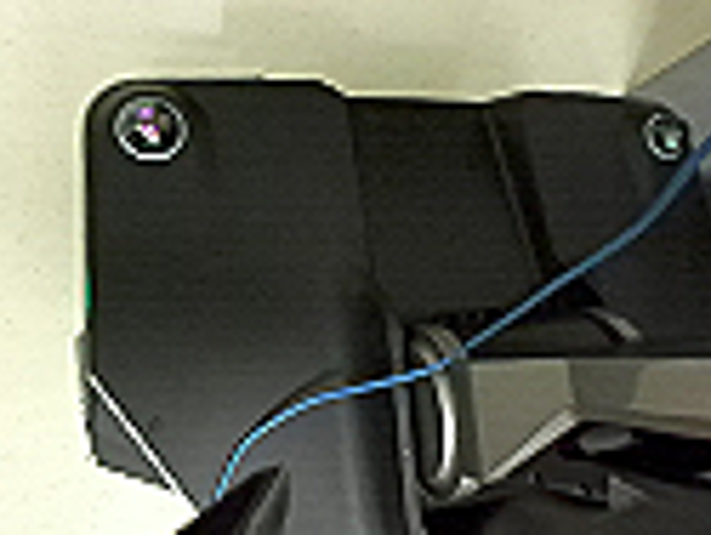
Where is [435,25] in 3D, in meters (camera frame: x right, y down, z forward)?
(0.133, -0.403, 0.858)

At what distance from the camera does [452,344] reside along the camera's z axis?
1.185 ft

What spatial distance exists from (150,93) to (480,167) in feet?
1.081

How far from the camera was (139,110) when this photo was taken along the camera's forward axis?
0.418 m

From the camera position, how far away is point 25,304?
2.088 ft

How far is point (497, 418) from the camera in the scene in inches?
12.51

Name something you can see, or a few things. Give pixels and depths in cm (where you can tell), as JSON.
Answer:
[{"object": "round fitting", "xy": [150, 128], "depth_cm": 41.8}, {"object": "metal ring", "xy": [440, 406]}, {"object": "grey bar", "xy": [679, 389]}, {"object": "thin blue cable", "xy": [554, 287]}, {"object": "wide dark plate", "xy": [224, 270], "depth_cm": 41.8}]

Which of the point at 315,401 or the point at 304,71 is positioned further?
the point at 304,71

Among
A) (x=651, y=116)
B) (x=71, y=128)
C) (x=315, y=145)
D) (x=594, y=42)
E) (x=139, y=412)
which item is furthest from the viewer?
(x=594, y=42)

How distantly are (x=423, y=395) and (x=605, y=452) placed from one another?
0.402 feet

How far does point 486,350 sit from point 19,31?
0.717 m

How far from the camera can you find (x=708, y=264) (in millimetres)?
564

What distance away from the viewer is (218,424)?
0.386m

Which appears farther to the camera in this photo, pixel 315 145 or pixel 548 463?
pixel 315 145

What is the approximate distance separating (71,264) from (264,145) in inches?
14.29

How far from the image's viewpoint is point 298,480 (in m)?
0.385

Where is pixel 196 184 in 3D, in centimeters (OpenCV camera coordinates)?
(-13.2, -6.9, 42.9)

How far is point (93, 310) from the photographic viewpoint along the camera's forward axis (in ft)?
1.281
